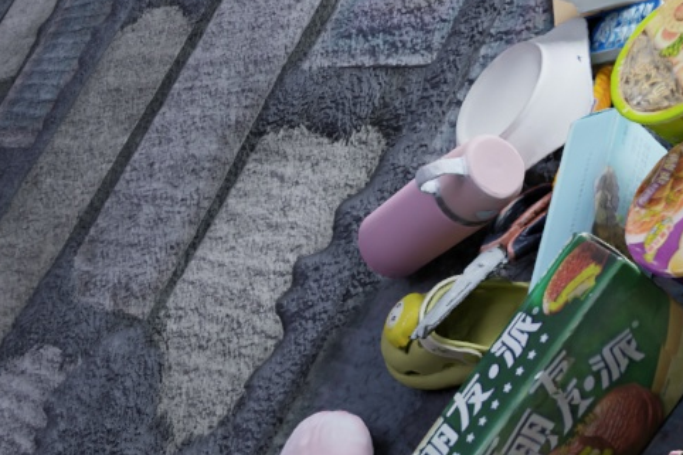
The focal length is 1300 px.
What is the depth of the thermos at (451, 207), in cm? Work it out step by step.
Edge pixels: (361, 256), (519, 154)
True span across the view: about 15.6 cm
Span in pixels = sqrt((519 - 361)^2 + (256 - 154)^2) = 188 px
Depth = focal length * true span / span in pixels = 1300 * 15.6 / 188 = 107.9 cm
